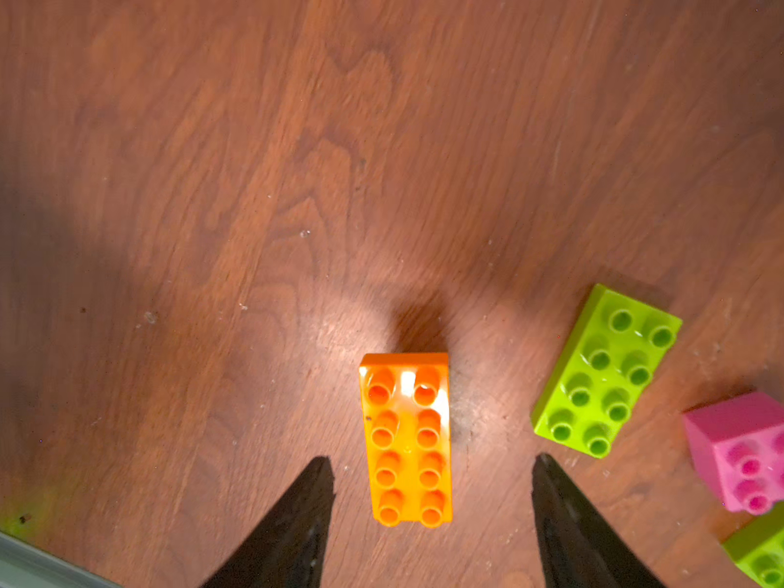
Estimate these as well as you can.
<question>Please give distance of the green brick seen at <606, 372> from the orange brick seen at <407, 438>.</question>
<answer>81 mm</answer>
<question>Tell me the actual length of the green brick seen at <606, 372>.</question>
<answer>63 mm</answer>
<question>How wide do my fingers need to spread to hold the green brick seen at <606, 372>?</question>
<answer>34 mm</answer>
